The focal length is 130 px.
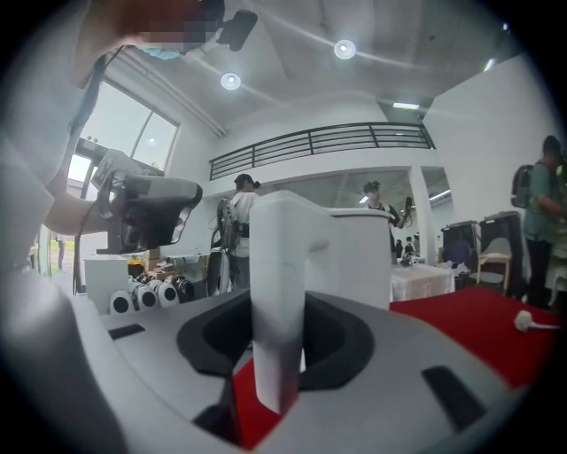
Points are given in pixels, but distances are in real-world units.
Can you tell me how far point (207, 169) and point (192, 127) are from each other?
4.155 ft

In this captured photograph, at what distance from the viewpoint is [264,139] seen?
2931 millimetres

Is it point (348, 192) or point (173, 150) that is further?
point (348, 192)

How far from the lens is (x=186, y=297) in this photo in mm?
1586

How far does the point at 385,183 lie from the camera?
2.892 meters

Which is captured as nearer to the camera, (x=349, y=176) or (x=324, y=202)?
(x=349, y=176)

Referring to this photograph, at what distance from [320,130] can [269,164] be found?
1.356 meters

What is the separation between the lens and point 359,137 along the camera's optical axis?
2244mm

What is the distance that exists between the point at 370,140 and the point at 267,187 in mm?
2520

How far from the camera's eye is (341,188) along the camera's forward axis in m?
3.279

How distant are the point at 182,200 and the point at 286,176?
2.658 metres

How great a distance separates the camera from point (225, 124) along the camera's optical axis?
3331mm

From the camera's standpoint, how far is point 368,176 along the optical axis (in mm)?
2685

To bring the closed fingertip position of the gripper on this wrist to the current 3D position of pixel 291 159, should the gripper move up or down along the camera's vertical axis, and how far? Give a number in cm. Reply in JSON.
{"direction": "up", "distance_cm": 141.0}

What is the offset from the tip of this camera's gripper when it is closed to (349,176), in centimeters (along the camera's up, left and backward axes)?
(115.4, -160.4, -264.3)

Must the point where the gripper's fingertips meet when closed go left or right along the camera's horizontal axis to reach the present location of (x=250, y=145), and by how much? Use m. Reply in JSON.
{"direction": "left", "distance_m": 0.726}

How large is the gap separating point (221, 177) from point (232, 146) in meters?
0.948

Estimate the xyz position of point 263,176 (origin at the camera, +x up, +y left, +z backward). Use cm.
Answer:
(106.2, 34.5, -278.0)

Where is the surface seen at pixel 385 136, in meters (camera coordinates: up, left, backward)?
(1.854, -2.213, -2.035)

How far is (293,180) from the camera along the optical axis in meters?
2.656

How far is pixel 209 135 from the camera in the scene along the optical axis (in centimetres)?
325.4

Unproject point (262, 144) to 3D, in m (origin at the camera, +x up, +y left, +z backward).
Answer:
(1.954, 0.410, -2.961)

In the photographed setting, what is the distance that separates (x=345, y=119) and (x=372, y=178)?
1.514m

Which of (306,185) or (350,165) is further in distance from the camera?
(306,185)

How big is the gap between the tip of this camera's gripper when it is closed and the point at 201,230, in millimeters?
3688
